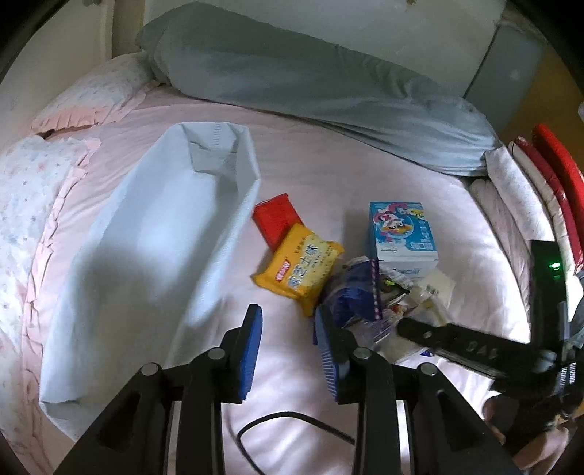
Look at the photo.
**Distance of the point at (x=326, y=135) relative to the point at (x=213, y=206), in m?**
I get 0.350 m.

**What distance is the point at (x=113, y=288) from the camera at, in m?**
I'd estimate 0.177 m.

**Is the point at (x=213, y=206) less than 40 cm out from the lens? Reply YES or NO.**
YES

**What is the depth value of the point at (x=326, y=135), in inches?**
Roughly 18.9 in.

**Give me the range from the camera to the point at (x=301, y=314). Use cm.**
About 24.9 cm from the camera.

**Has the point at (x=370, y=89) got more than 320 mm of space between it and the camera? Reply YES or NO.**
YES

